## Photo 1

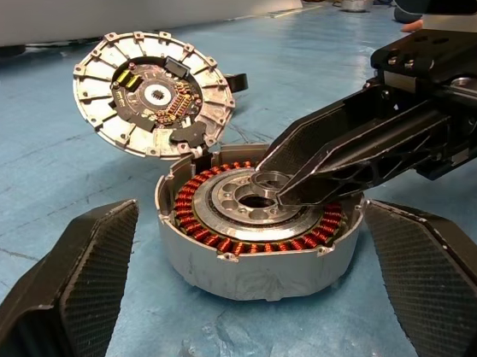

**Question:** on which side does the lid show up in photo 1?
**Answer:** left

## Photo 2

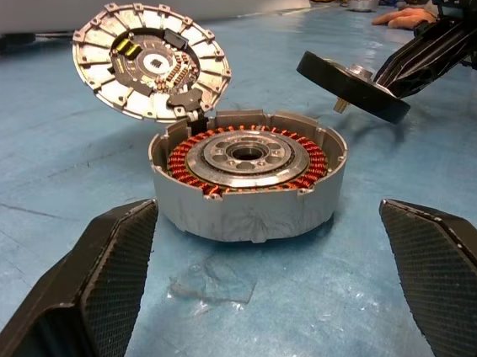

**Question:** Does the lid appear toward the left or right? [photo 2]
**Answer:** left

